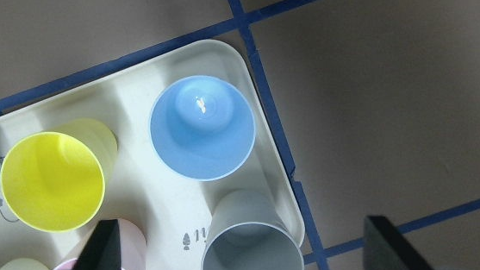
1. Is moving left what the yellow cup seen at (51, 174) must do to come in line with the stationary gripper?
no
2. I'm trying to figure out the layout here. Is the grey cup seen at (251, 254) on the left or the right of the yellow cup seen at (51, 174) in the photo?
right
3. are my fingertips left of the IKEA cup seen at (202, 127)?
no
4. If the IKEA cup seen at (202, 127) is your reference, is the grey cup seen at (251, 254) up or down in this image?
down
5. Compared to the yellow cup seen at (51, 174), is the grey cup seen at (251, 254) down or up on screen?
down
